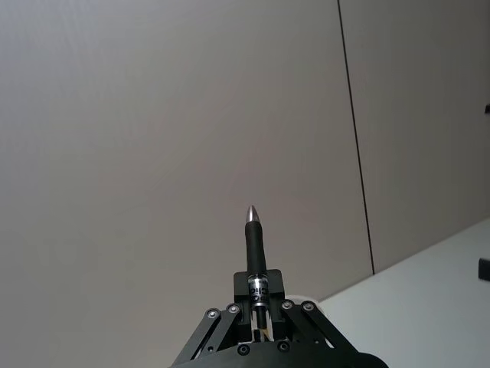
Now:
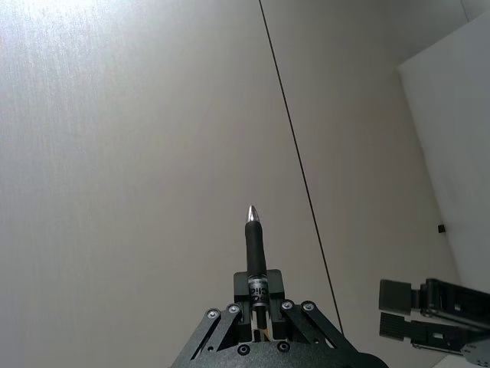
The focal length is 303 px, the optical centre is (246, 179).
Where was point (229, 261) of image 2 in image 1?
[258, 124]
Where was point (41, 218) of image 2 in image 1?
[70, 67]
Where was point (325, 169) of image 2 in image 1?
[369, 33]
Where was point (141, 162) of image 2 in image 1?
[165, 11]
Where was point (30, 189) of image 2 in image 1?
[53, 35]
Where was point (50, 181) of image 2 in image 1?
[72, 27]
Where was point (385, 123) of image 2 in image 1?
out of view
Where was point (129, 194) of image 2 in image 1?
[154, 46]
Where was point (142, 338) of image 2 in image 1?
[176, 188]
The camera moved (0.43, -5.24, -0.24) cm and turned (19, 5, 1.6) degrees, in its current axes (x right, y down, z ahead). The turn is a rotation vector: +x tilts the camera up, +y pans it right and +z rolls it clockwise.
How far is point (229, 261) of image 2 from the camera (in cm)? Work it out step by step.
Same point in image 1: (258, 124)
Lens distortion: small
With the camera's turn undone = (258, 124) rotated by (-19, -5, -1.6) degrees = (231, 226)
Disparity in y = 226 - 261 = -35 px
Pixels from centre = 226 - 179 = 47 px
Depth = (focal length * move down - pixels from centre * move ahead) / disparity = (303 * (-5.24) - 47 * (-0.24)) / (-35) = (-1587.72 - (-11.28)) / (-35) = -1576.44 / (-35) = 45.0 cm
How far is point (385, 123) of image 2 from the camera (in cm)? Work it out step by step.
Same point in image 1: out of view, so can't triangulate
Depth ~ 71.0 cm
